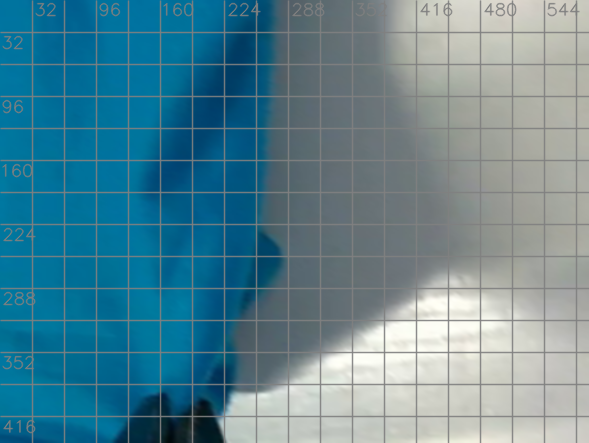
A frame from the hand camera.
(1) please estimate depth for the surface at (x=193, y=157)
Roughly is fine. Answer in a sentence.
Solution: In this image, the depth of the surface at (x=193, y=157) is roughly 191 millimetres.
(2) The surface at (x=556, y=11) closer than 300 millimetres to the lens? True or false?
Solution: True.
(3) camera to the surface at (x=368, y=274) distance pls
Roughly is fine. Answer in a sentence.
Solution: The z-distance from the camera to the surface at (x=368, y=274) is 194 millimetres.
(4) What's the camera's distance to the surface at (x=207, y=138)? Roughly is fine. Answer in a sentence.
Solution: The z-distance from the camera to the surface at (x=207, y=138) is 190 millimetres.
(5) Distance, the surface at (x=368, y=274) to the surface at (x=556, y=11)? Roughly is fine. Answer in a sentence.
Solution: The segment joining the surface at (x=368, y=274) and the surface at (x=556, y=11) has a length of 67 millimetres.
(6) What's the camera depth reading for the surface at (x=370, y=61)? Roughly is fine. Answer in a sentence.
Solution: The surface at (x=370, y=61) lies at roughly 181 millimetres from the camera.
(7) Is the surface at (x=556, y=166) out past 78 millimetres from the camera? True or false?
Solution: True.
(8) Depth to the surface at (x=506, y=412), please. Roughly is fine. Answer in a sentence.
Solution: The z-distance from the camera to the surface at (x=506, y=412) is 190 millimetres.
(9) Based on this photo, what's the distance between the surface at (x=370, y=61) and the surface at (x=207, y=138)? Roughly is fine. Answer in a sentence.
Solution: The Euclidean distance from the surface at (x=370, y=61) to the surface at (x=207, y=138) measures 40 millimetres.
